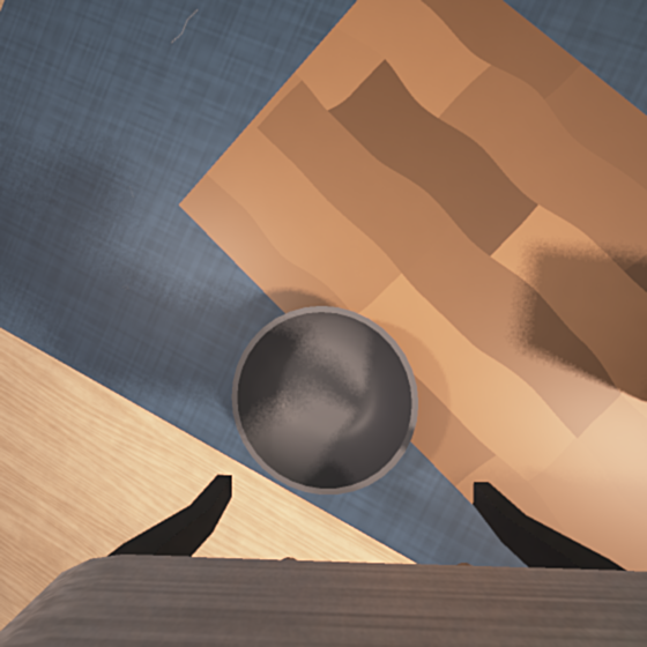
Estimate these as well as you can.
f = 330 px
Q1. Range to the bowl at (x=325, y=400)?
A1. 7.6 inches.

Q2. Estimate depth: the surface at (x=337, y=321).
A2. 7.0 inches.

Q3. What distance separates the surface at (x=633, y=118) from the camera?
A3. 6.8 inches.

